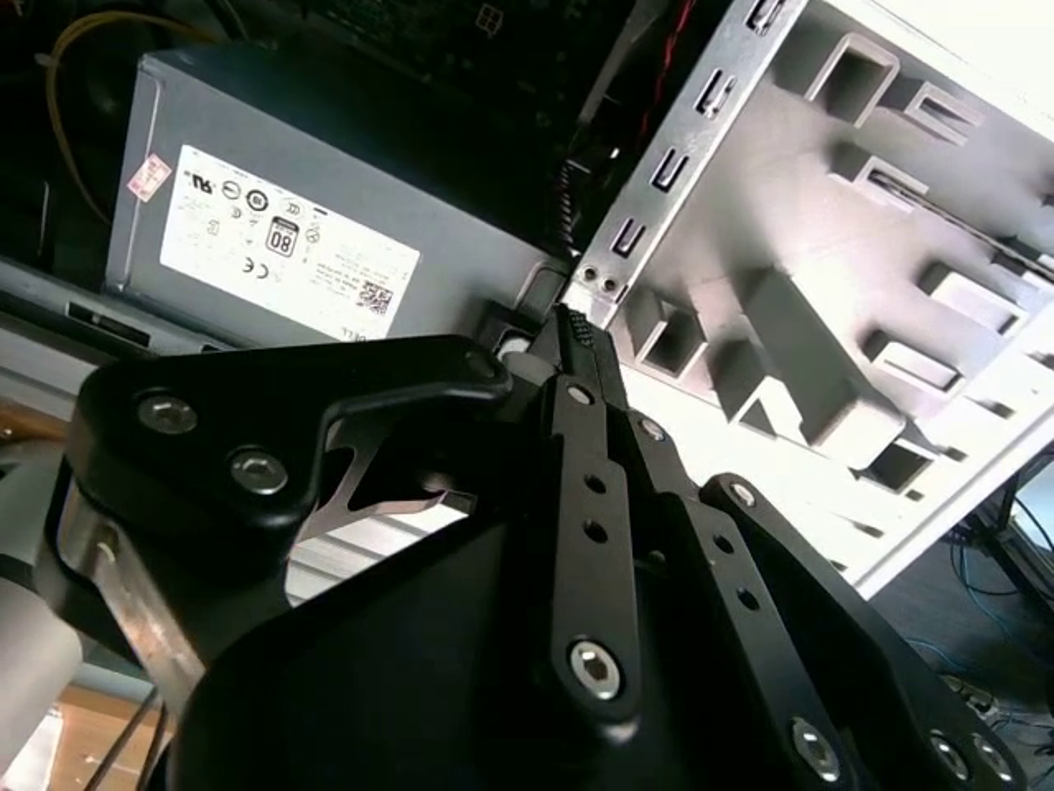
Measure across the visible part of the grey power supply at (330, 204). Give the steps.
True size ≈ 13.8 cm
Edge pixels: (122, 184), (550, 226)
Size in pixels = √((550 − 122)² + (226 − 184)²) = 430 px
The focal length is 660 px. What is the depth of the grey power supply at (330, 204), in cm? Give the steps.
Distance = focal length × true size ÷ size in pixels = 660 × 13.8 ÷ 430 = 21.2 cm
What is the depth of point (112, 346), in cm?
22.1
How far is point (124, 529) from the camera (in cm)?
7.3
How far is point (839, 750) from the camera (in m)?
0.07
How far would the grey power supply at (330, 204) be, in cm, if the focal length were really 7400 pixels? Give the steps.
Distance = focal length × true size ÷ size in pixels = 7400 × 13.8 ÷ 430 = 237.5 cm
